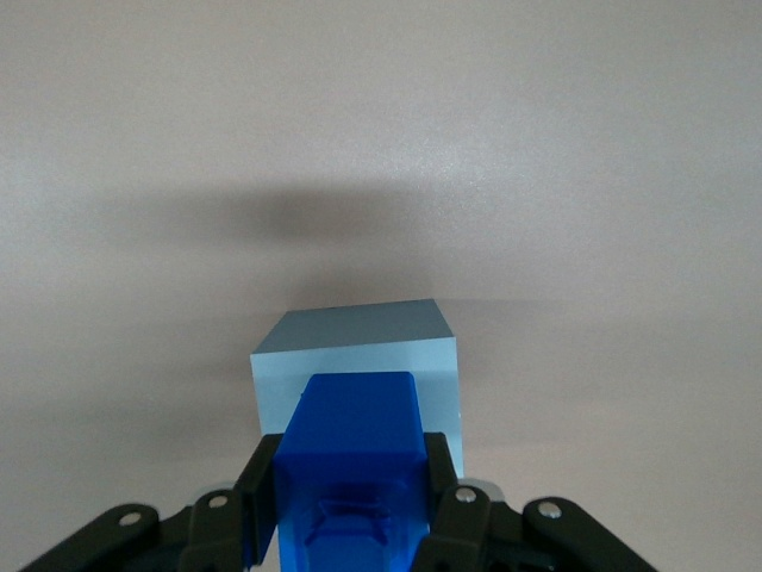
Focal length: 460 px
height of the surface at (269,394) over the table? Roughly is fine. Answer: 3in
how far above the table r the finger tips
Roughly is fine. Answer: 5in
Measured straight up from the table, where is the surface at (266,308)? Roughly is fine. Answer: 0in
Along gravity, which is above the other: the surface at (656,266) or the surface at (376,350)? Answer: the surface at (376,350)
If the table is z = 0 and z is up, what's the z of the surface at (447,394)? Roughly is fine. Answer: 3in
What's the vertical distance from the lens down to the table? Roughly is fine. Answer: 11in
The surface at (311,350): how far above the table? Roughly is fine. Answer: 3in
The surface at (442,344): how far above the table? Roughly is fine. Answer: 3in
